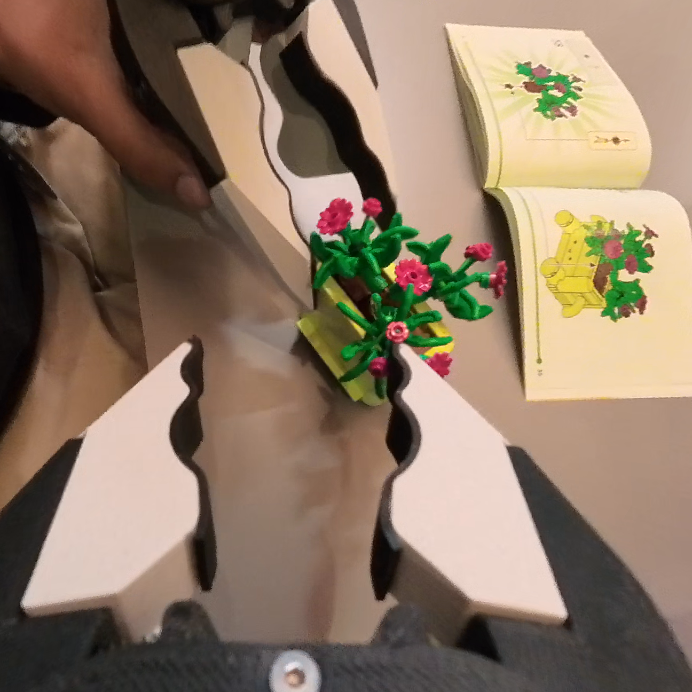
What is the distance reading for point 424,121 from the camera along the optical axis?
293 mm

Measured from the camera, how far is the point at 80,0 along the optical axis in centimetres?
15.6

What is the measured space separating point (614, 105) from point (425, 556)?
1.094 ft

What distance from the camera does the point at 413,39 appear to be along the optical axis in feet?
1.040

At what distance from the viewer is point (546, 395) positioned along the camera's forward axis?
0.783ft

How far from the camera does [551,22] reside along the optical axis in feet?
1.148

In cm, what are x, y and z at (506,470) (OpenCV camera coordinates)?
(3.0, 2.5, 8.6)

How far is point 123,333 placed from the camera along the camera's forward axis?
0.254 m

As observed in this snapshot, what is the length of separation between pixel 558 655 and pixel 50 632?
0.067m

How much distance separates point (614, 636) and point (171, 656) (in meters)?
0.058

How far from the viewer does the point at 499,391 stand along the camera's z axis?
23.5 cm

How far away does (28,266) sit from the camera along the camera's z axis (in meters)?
0.227

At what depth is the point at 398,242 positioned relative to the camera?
176 mm

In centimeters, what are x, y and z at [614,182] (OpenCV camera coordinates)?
(16.2, -9.8, 29.8)

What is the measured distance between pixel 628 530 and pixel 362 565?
134 mm

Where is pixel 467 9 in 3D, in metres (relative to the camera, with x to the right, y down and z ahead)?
(0.082, -0.235, 0.339)

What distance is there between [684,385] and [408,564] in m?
0.256
